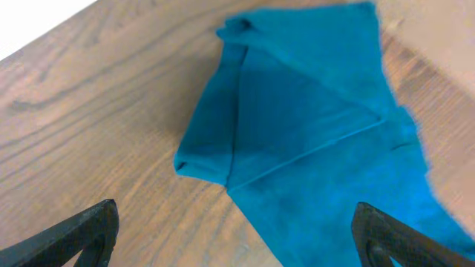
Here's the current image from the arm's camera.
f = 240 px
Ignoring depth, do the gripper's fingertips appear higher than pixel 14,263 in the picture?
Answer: yep
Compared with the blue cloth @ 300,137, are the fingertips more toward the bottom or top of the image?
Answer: bottom
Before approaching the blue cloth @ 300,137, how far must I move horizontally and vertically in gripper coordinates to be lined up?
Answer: 5.7 cm to the right, 2.0 cm down
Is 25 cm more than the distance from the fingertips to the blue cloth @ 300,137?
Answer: yep
